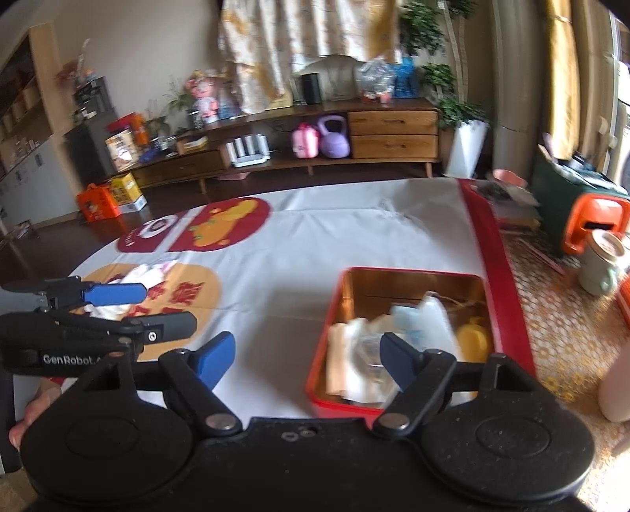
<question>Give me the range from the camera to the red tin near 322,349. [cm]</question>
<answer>Approximately 28.0 cm.</answer>
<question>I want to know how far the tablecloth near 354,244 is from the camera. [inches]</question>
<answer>19.5 in, roughly.</answer>
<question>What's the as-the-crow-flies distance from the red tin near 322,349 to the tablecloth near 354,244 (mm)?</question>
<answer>Approximately 255 mm.</answer>
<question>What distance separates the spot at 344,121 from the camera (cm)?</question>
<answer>Looks like 152.7 cm.</answer>
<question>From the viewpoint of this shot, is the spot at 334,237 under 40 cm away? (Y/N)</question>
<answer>N</answer>
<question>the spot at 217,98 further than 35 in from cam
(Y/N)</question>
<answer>Y</answer>
